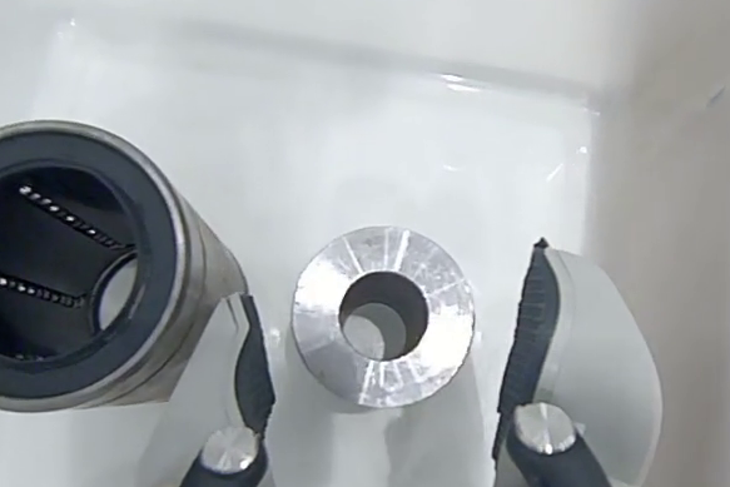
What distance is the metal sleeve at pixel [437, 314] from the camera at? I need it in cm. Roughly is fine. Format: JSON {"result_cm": 13}
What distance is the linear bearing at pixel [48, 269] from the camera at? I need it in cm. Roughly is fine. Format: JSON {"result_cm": 14}
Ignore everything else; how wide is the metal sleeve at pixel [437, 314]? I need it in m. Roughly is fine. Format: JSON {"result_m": 0.04}
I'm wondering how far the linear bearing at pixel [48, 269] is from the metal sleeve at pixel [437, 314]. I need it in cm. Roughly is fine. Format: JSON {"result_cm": 9}
